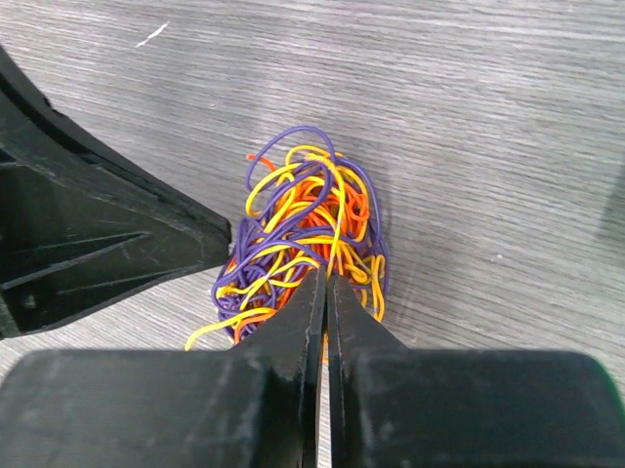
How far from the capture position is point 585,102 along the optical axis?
153 mm

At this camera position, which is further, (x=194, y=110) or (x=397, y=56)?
(x=194, y=110)

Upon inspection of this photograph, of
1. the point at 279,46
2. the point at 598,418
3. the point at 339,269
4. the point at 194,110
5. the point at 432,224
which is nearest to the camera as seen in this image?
the point at 598,418

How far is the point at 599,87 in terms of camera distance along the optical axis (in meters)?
0.151

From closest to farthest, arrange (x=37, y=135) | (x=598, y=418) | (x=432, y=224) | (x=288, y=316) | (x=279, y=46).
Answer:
(x=598, y=418) < (x=288, y=316) < (x=37, y=135) < (x=432, y=224) < (x=279, y=46)

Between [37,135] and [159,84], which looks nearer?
[37,135]

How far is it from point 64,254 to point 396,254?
12.4cm

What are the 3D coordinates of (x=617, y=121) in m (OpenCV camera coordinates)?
(0.112, -0.041, 0.148)

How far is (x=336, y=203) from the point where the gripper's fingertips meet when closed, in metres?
0.034

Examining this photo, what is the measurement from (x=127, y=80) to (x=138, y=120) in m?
0.026

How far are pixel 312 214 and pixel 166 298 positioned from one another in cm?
11.4

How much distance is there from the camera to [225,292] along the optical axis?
0.176 m

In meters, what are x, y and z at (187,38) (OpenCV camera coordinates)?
(-0.067, -0.105, 0.230)

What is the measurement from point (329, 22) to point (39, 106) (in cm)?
12.5

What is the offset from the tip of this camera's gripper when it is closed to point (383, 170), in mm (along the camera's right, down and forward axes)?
(26, -45, 35)

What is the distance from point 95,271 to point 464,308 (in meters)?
0.143

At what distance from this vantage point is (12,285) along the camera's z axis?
134mm

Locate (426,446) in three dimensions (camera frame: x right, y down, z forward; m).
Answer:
(0.008, 0.015, 0.030)

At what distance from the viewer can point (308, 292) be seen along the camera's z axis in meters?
0.120

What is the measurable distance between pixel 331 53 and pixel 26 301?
0.158 meters

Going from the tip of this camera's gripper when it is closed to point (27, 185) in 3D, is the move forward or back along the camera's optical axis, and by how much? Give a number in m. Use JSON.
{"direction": "back", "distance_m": 0.020}

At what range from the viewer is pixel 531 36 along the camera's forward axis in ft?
0.527

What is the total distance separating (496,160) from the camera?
0.165 metres

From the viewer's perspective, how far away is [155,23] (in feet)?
0.786

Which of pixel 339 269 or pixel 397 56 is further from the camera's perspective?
pixel 397 56

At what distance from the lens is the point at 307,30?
0.659ft

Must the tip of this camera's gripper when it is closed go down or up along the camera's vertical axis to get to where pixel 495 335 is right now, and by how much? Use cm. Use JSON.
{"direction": "down", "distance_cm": 2.3}
